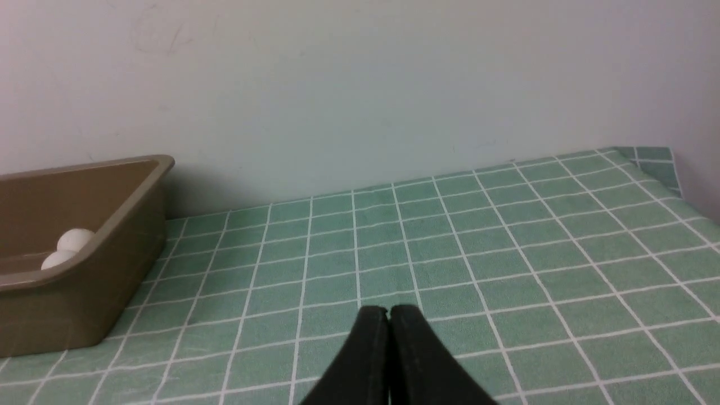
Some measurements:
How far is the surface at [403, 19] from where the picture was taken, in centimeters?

Approximately 50.5 cm.

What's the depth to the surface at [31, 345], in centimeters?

Approximately 39.7 cm.

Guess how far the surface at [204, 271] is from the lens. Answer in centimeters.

Approximately 48.2 cm.

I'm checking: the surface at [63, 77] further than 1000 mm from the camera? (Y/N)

N.

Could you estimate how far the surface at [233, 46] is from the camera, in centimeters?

Approximately 50.9 cm.

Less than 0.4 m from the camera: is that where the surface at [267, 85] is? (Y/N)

N.

